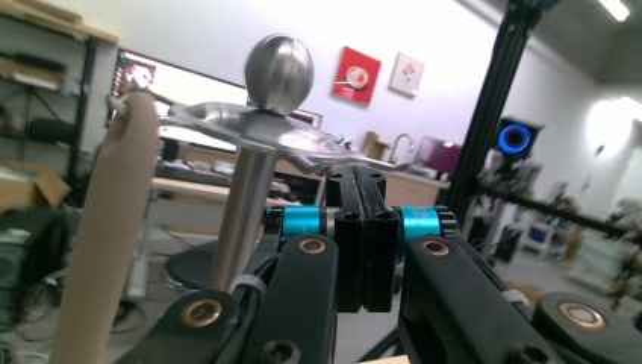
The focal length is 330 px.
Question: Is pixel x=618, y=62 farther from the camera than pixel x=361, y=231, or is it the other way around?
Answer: Pixel x=618, y=62.

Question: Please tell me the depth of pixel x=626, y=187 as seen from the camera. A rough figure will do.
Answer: 5.2 m.

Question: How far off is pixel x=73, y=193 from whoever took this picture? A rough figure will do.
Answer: 2.4 m.

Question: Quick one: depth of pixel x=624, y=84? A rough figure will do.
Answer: 4.6 m.

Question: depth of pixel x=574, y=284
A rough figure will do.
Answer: 4.0 m.

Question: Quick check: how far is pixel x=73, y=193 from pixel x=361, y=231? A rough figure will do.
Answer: 2.9 m.

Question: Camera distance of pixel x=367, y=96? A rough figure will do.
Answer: 3.4 m.

